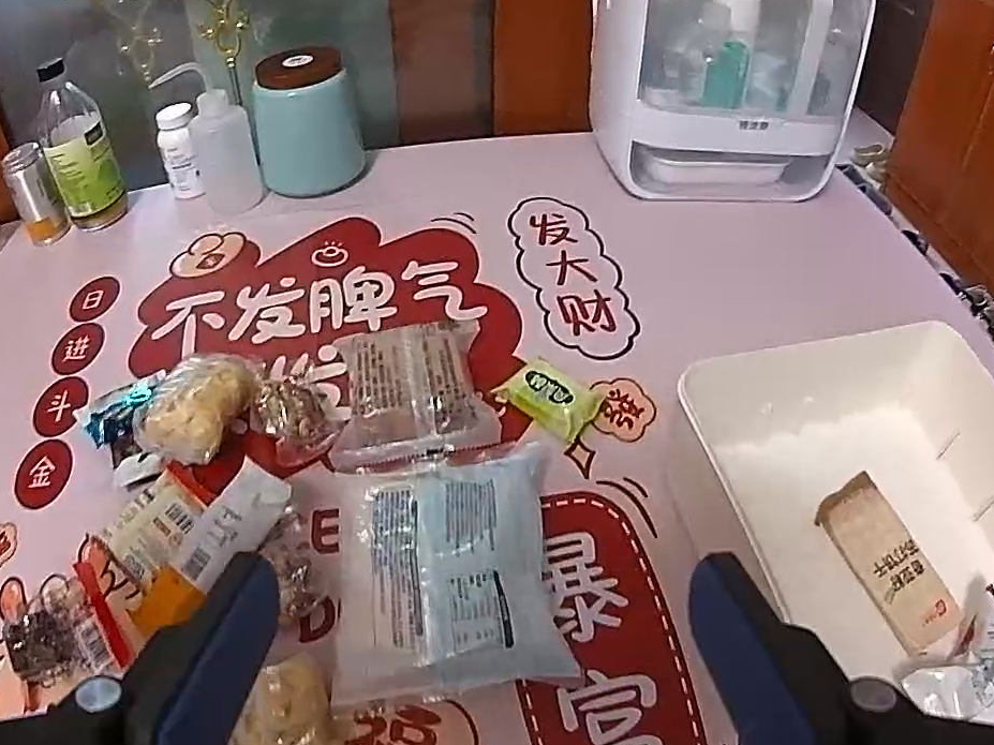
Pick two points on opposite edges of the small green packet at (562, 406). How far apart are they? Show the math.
Physical size ≈ 6.3 cm
Edge pixels: (516, 372), (590, 427)
Size in the image = √((590 - 516)² + (427 - 372)²) = 92 px
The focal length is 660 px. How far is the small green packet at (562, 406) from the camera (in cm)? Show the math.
Depth = focal length · physical size / size in the image = 660 · 6.3 / 92 = 45.2 cm
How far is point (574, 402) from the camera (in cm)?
43.1
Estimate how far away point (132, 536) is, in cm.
35.9
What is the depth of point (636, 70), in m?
0.51
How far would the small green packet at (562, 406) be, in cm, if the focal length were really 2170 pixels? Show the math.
Depth = focal length · physical size / size in the image = 2170 · 6.3 / 92 = 148.6 cm
